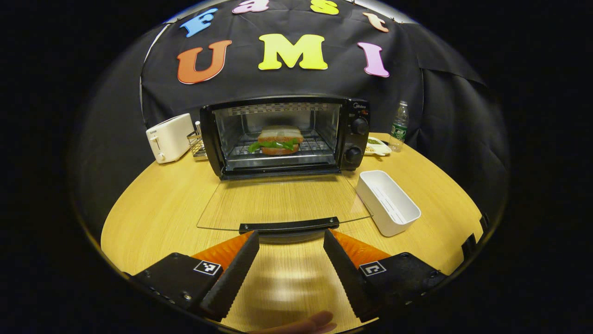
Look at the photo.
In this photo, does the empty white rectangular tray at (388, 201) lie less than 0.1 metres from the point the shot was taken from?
No
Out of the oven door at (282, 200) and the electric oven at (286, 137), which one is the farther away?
The electric oven
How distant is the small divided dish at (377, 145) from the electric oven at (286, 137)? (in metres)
0.333 metres
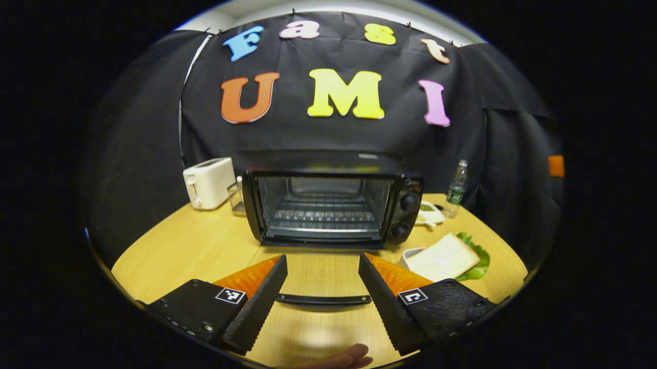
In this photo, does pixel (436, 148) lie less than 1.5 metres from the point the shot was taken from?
Yes
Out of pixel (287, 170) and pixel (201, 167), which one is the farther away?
Pixel (201, 167)
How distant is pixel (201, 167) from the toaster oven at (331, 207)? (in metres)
0.426 metres
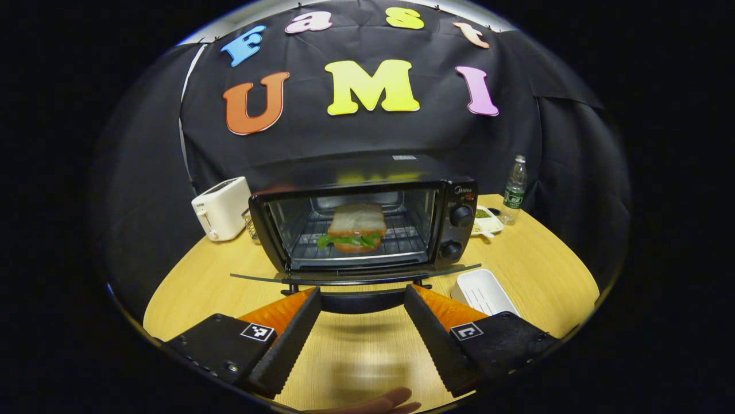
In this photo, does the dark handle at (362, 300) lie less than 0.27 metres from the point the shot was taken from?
Yes
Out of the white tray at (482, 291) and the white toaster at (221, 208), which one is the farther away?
The white toaster
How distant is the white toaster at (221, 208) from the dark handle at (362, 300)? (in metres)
0.463 metres
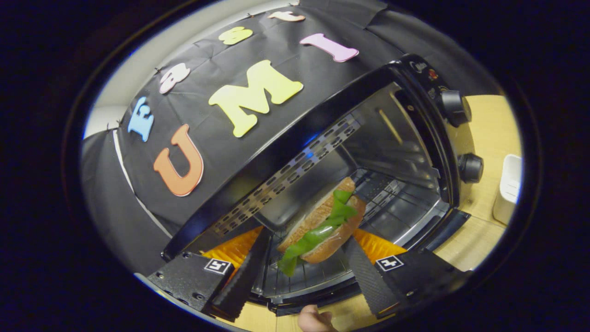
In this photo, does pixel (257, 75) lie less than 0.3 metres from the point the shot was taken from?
No
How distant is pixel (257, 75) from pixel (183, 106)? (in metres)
0.396 metres
